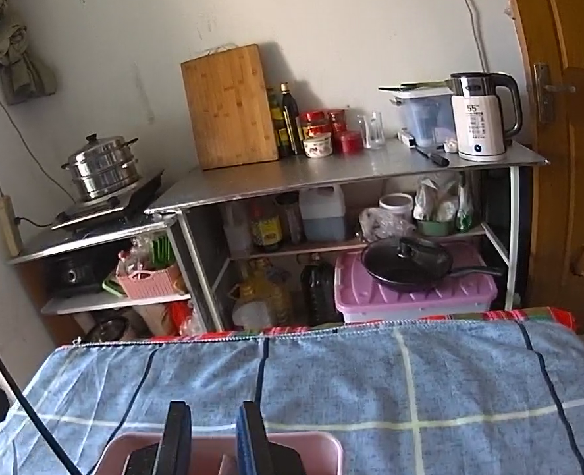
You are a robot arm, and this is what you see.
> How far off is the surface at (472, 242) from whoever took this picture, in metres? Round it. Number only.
1.43
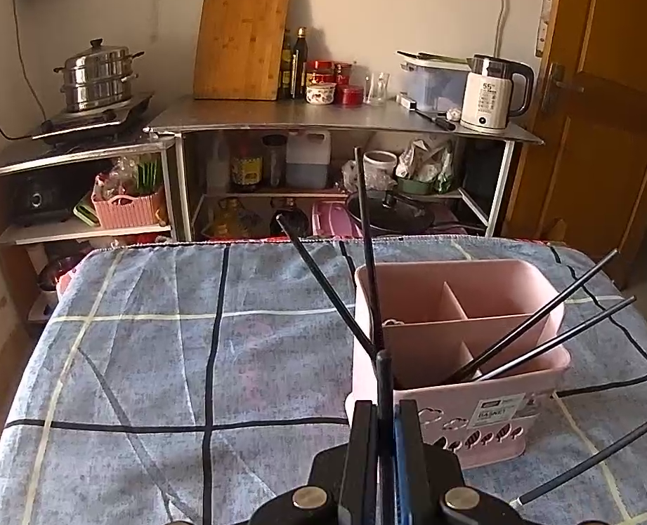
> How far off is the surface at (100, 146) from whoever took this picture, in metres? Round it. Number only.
1.11
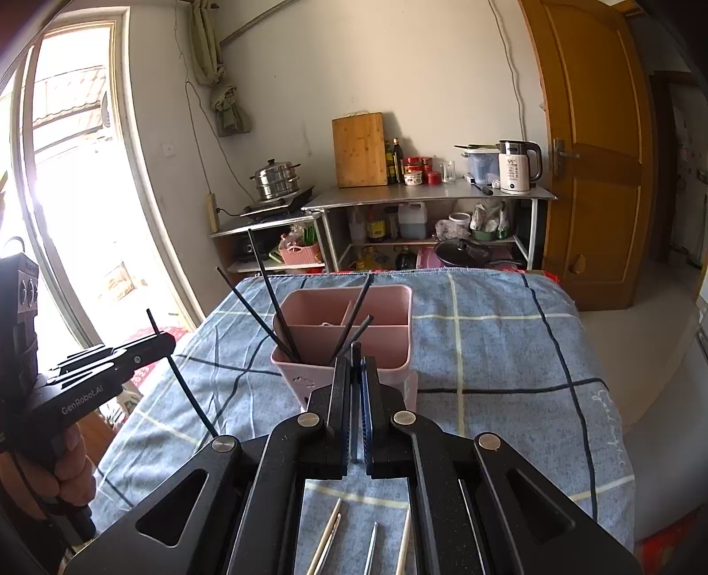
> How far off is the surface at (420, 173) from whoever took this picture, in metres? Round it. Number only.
1.33
